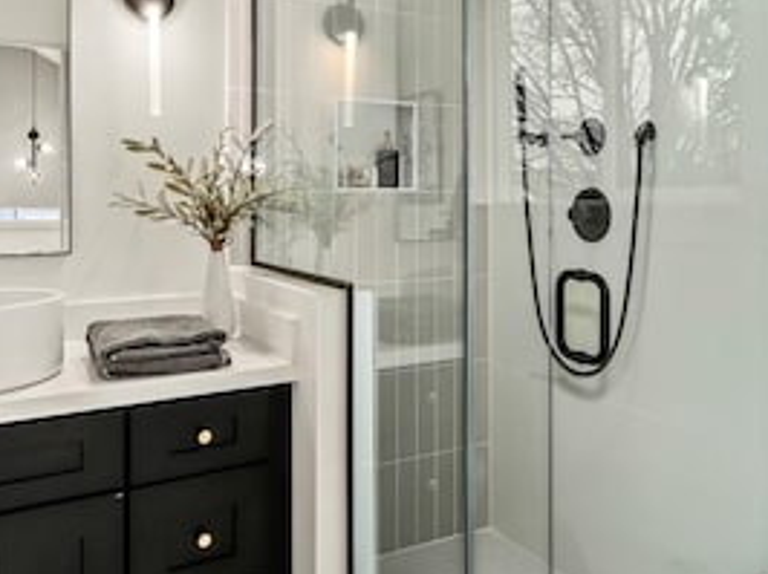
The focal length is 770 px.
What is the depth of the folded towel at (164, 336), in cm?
181.3
